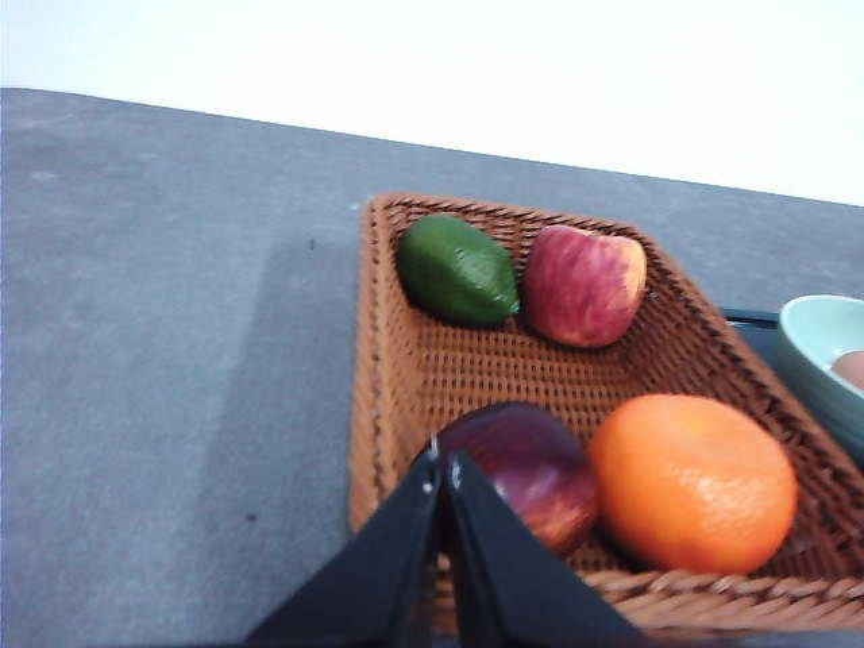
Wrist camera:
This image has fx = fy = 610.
the green fruit at pixel 456,269 grip opening: 58 mm
the green fruit at pixel 456,269 end-to-end length: 83 mm
more distant: the dark purple fruit at pixel 529,473 or the green fruit at pixel 456,269: the green fruit
the red-yellow apple at pixel 583,285 width (real): 69 mm
